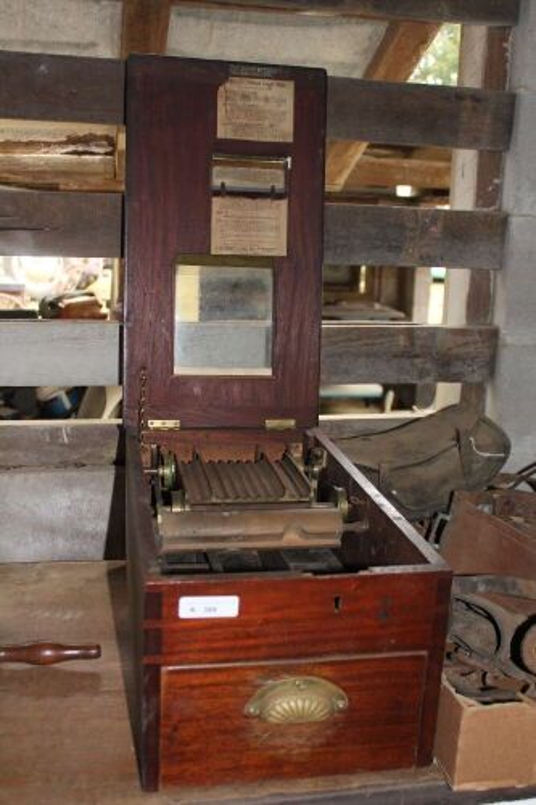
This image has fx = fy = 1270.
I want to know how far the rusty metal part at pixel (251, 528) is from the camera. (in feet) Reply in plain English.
The depth is 4.7 ft.
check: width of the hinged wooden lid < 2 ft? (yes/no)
Yes
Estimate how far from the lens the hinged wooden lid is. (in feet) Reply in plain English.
Around 5.6 ft.
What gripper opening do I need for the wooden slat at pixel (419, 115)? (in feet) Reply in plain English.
The wooden slat at pixel (419, 115): about 0.3 ft.
